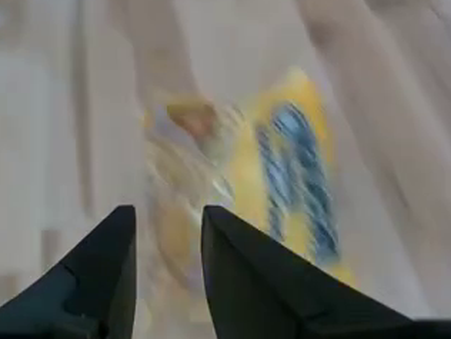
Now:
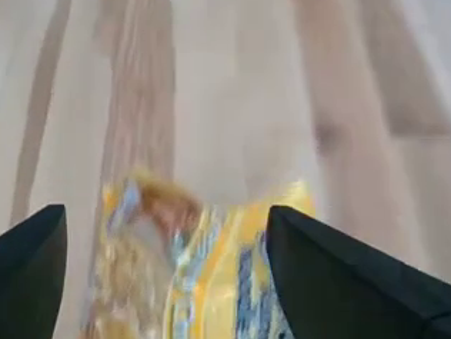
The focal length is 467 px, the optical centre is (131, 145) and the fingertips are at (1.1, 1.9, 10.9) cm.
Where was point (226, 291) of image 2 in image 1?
[253, 162]
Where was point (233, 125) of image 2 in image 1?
[240, 51]
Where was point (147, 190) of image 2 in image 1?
[175, 111]
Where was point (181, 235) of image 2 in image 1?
[209, 133]
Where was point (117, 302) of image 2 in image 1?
[170, 191]
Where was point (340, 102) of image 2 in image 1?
[326, 3]
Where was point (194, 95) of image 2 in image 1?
[202, 39]
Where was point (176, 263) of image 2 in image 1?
[209, 153]
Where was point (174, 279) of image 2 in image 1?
[210, 164]
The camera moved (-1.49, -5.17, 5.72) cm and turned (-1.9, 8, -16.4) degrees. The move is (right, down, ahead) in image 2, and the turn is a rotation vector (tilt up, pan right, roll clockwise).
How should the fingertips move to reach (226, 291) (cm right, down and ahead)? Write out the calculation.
Same point in image 1: (253, 162)
Lens distortion: small
Without the rotation = (253, 162) rotated by (1.9, -8, 16.4) degrees = (179, 170)
Disparity in y = 170 - 291 = -121 px
Pixels from centre = 170 - 145 = 25 px
Depth = (focal length · move down - pixels from centre · move ahead) / disparity = (467 · (-5.17) - 25 · 5.72) / (-121) = (-2414.39 - 143) / (-121) = -2557.39 / (-121) = 21.1 cm
Right of the camera = (x - centre x) · depth / focal length = (226 - 131) · 21.1 / 467 = 4.3 cm
Down from the camera = (y - centre y) · depth / focal length = (291 - 145) · 21.1 / 467 = 6.6 cm
From the fingertips = (right, down, depth) - fingertips = (4.3, 6.6, 21.1) - (1.1, 1.9, 10.9) = (3.2, 4.7, 10.2) cm
Is that point where the fingertips would close? no
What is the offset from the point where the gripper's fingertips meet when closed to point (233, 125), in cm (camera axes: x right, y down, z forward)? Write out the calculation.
Same point in image 1: (240, 51)
Lens distortion: small
Without the rotation = (240, 51) rotated by (1.9, -8, 16.4) degrees = (198, 62)
Disparity in y = 62 - 125 = -63 px
Pixels from centre = 62 - 145 = -83 px
Depth = (focal length · move down - pixels from centre · move ahead) / disparity = (467 · (-5.17) - (-83) · 5.72) / (-63) = (-2414.39 - (-474.76)) / (-63) = -1939.63 / (-63) = 30.8 cm
Right of the camera = (x - centre x) · depth / focal length = (233 - 131) · 30.8 / 467 = 6.7 cm
Down from the camera = (y - centre y) · depth / focal length = (125 - 145) · 30.8 / 467 = -1.3 cm
From the fingertips = (right, down, depth) - fingertips = (6.7, -1.3, 30.8) - (1.1, 1.9, 10.9) = (5.6, -3.2, 19.9) cm
Is that point where the fingertips would close? no
